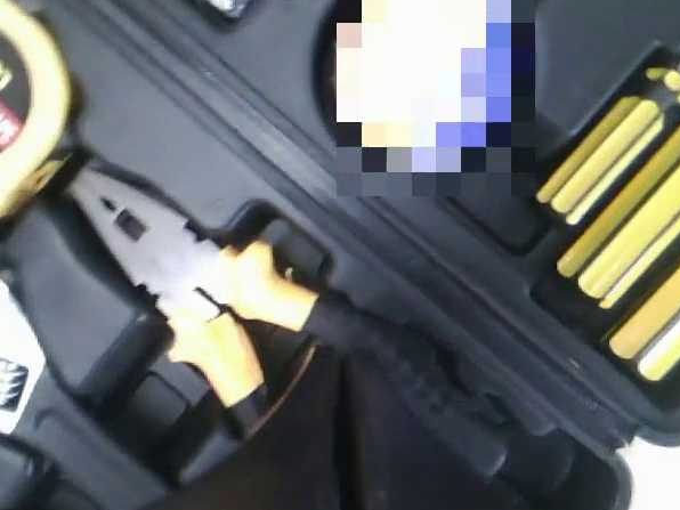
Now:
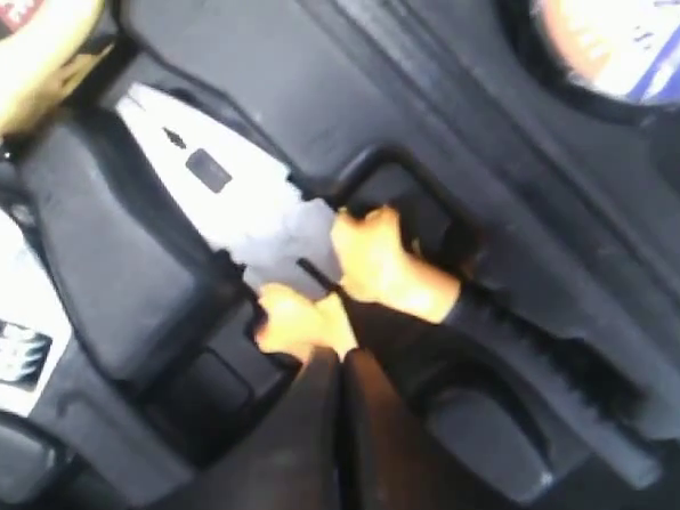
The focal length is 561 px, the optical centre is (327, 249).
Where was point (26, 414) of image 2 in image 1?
[10, 431]
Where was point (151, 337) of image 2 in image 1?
[103, 358]
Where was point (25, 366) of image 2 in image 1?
[10, 392]
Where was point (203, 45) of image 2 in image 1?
[128, 147]
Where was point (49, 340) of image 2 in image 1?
[27, 370]
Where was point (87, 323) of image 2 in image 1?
[55, 353]
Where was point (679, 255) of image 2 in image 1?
[464, 260]
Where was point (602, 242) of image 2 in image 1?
[411, 256]
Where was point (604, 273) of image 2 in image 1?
[415, 277]
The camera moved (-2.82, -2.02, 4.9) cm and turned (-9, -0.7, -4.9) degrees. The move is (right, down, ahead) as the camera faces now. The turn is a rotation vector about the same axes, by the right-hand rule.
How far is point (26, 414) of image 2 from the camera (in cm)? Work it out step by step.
Same point in image 1: (10, 431)
Lens distortion: small
With the camera's turn undone = (10, 431) rotated by (9, 0.7, 4.9) degrees = (19, 311)
Shift in y = 311 - 414 = -103 px
Pixels from centre = 311 - 249 = 62 px
Depth = (focal length * move down - pixels from centre * move ahead) / shift = (561 * (-2.02) - 62 * 4.9) / (-103) = (-1133.22 - 303.8) / (-103) = -1437.02 / (-103) = 14.0 cm
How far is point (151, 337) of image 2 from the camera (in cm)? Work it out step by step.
Same point in image 1: (103, 358)
Lens distortion: small
With the camera's turn undone = (103, 358) rotated by (9, 0.7, 4.9) degrees = (110, 250)
Shift in y = 250 - 337 = -87 px
Pixels from centre = 250 - 249 = 1 px
Depth = (focal length * move down - pixels from centre * move ahead) / shift = (561 * (-2.02) - 1 * 4.9) / (-87) = (-1133.22 - 4.9) / (-87) = -1138.12 / (-87) = 13.1 cm
